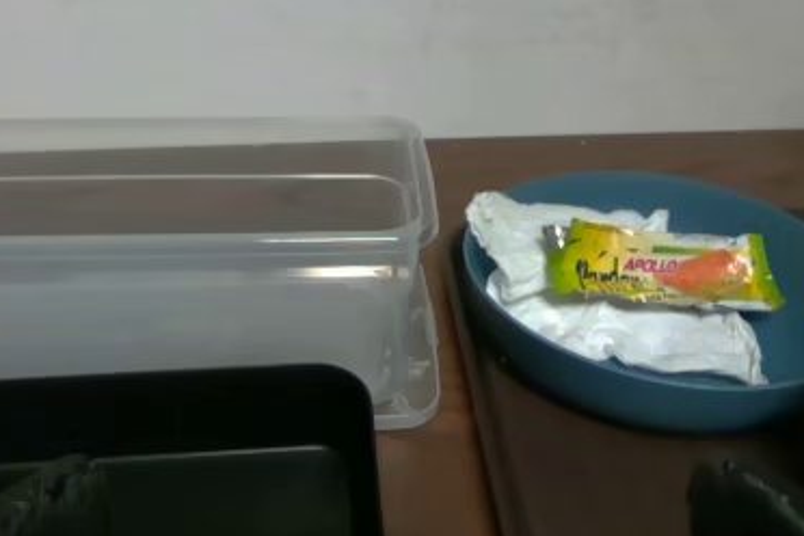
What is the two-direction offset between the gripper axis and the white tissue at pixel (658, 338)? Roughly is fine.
The gripper should go 14cm to the right and 13cm down.

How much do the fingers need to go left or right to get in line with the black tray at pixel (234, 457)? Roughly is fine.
I'd say 7cm to the left.

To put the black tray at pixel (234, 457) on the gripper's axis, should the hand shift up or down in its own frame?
In the tool frame, pointing straight at the black tray at pixel (234, 457) requires the gripper to move down.

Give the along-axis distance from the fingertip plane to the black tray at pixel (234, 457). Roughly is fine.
17cm from the fingertips.

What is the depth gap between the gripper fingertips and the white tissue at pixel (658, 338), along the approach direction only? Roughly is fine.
24cm from the fingertips.

